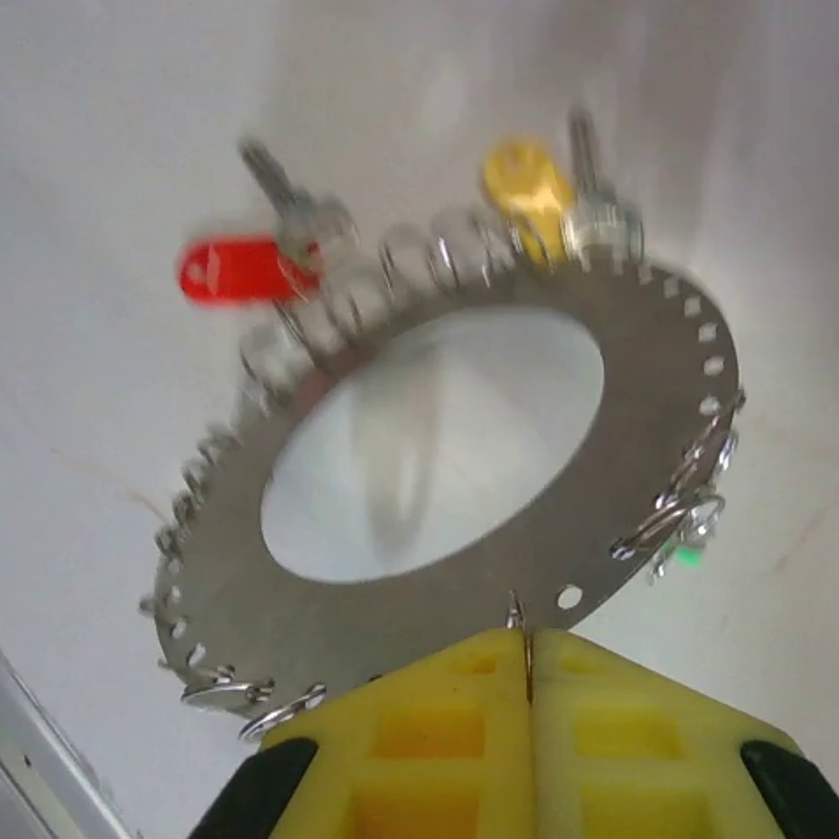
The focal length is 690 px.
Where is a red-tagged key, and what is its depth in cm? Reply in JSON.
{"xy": [227, 271], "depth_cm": 22.0}
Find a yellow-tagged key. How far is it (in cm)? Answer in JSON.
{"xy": [523, 178], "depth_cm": 21.4}
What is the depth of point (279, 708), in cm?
14.8
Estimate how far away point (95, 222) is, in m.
0.231
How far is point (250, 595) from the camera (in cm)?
18.0
